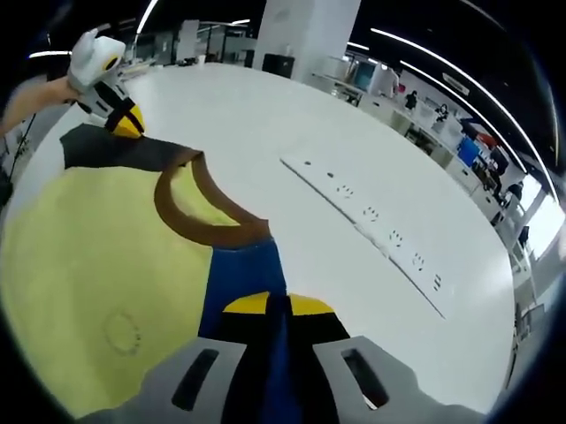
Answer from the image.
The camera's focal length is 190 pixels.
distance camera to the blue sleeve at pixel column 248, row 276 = 0.127 m
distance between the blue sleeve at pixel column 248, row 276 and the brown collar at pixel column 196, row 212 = 0.073 m
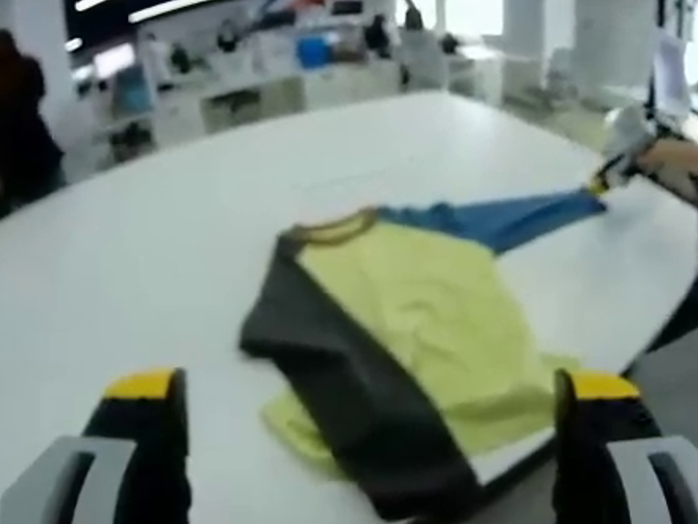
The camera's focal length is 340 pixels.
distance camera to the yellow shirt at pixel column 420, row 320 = 0.367 m
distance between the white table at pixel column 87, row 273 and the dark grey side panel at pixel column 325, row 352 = 0.516 m
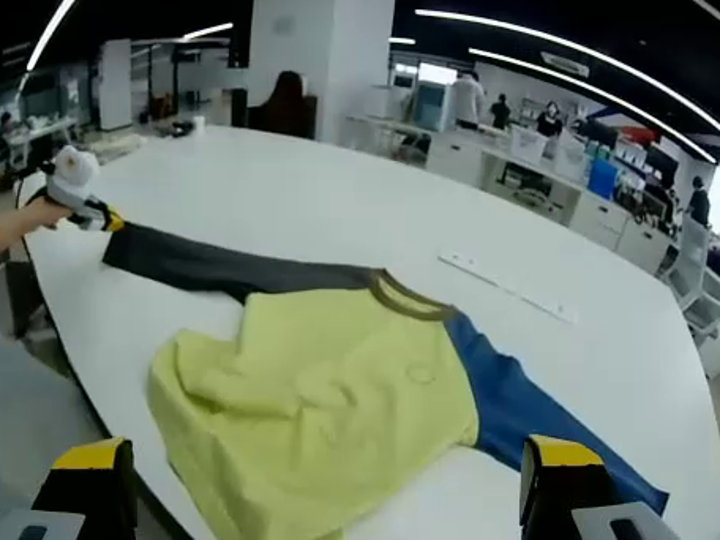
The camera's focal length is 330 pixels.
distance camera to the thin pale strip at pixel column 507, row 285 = 0.584 m
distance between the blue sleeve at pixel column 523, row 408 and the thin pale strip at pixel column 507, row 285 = 0.290 m
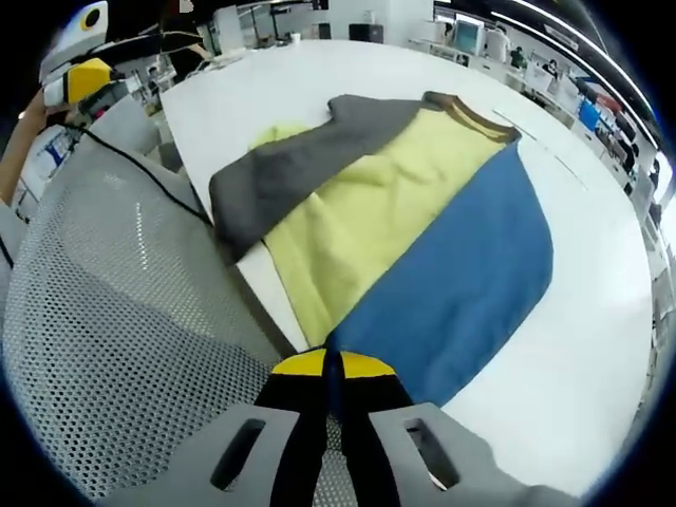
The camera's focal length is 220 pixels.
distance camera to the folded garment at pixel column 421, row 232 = 0.155 m
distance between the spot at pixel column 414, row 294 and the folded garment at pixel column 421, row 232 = 0.049 m
